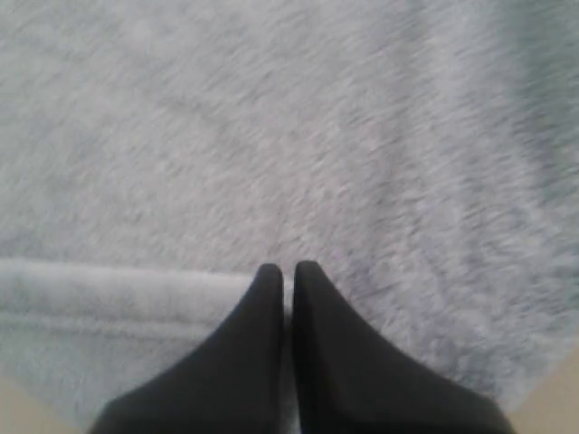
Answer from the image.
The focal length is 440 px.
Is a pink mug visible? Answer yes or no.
No.
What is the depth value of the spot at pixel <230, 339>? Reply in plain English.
The scene depth at the spot at pixel <230, 339> is 77 millimetres.
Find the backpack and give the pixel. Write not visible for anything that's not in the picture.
not visible
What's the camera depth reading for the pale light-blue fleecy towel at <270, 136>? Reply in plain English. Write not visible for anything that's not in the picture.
The camera is separated from the pale light-blue fleecy towel at <270, 136> by 144 millimetres.
